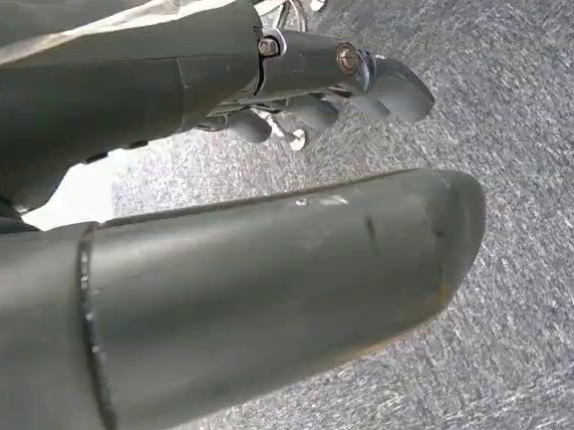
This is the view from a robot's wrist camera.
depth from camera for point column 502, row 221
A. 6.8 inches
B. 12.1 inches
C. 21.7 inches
C
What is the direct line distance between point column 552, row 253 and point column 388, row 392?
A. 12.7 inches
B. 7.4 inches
A
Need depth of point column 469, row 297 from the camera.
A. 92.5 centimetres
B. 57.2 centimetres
B
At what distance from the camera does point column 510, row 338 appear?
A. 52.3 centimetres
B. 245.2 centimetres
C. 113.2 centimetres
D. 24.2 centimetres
A
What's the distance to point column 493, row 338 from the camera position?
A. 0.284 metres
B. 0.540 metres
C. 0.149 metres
B
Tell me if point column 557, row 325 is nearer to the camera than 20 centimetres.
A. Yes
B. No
B
